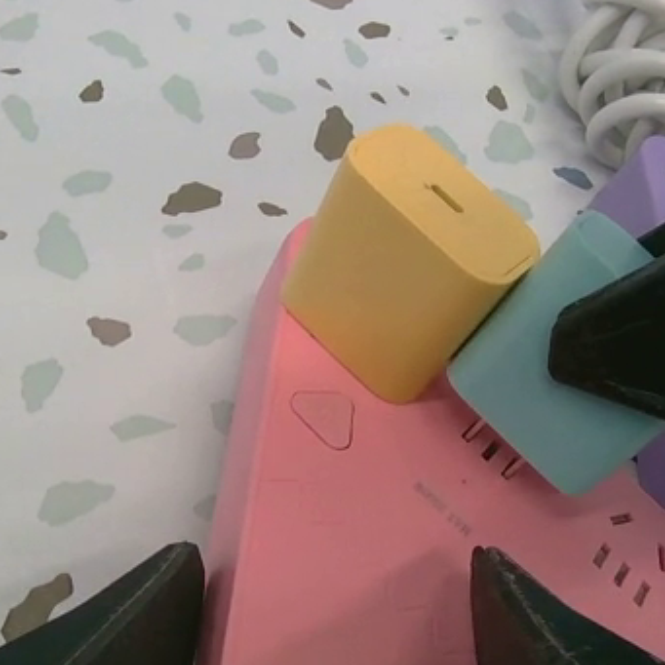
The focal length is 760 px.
From the yellow plug, is the pink power strip down or up in the frame?

down

Based on the photo, is the yellow plug too wide to grip with fingers that open to 90 mm? Yes or no?

no

